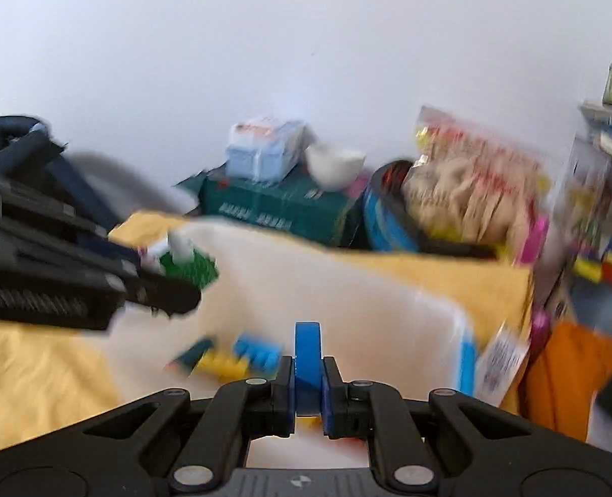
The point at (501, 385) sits 36 cm from the camera.
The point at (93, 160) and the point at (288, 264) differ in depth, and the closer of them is the point at (288, 264).
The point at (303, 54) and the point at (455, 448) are 74 cm apart.
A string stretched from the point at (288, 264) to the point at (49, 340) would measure 29 cm.
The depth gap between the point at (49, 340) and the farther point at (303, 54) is 32 cm.
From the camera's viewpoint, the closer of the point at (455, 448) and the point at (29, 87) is the point at (455, 448).
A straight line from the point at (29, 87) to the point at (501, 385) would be 153 cm long.
